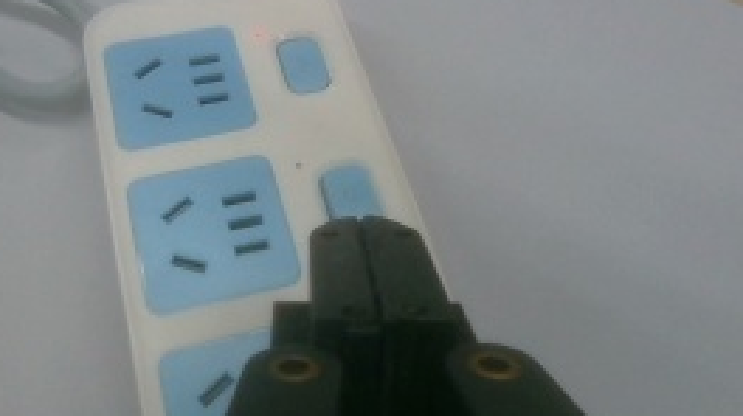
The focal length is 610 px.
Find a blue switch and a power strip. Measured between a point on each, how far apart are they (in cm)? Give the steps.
Blue switch: at (299, 54), depth ~ 16.2 cm
Power strip: at (246, 147), depth ~ 14.9 cm
Offset across the image ~ 3.0 cm
Depth offset = 16.2 - 14.9 = 1.3 cm
Total distance = sqrt(offset across the image**2 + depth offset**2) = sqrt(3.0**2 + 1.3**2) = 3.3 cm
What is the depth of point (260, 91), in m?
0.156
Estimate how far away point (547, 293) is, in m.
0.171
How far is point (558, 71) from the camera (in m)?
0.204
